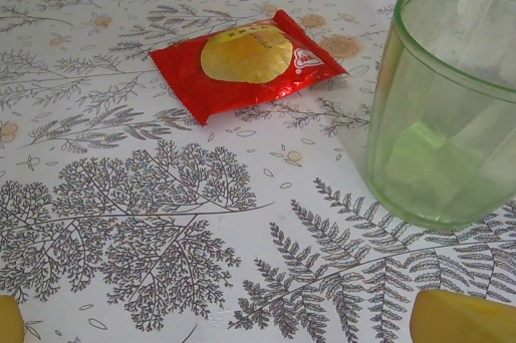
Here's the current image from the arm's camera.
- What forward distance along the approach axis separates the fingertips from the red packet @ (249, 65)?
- About 0.178 metres.
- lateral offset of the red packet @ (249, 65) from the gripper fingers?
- 0.024 metres right.
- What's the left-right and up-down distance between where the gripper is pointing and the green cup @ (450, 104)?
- 0.080 metres right, then 0.034 metres up.
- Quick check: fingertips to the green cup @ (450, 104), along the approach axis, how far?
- About 0.058 metres.
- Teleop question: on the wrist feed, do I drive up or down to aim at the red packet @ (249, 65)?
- Up.
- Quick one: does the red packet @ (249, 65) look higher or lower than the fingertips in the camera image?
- Higher.
